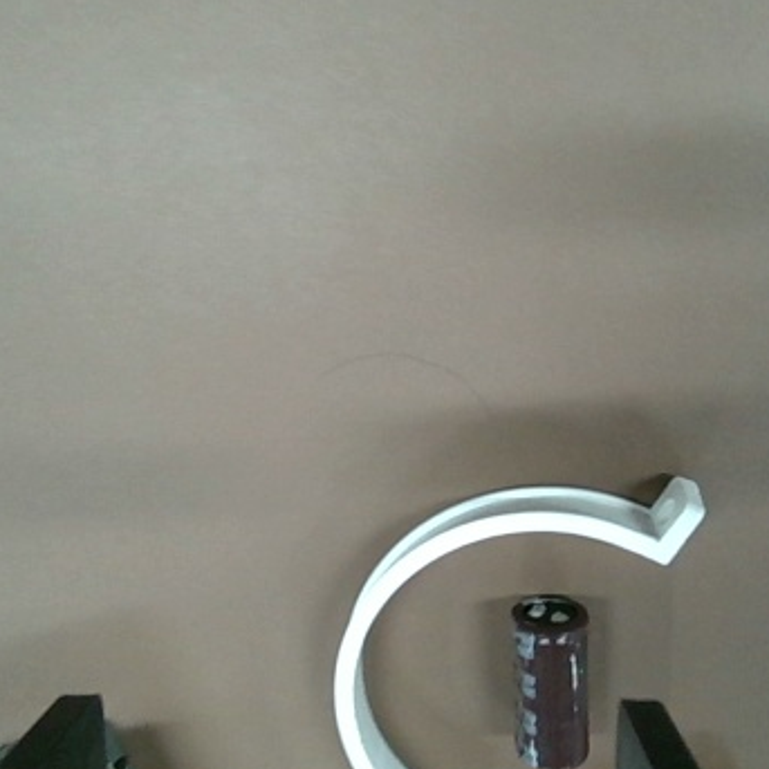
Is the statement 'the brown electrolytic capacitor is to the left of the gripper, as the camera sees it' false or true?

false

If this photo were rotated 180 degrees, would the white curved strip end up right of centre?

no

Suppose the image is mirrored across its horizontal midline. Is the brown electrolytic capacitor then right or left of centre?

right

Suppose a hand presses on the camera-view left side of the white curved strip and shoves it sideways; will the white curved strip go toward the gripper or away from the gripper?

away from the gripper

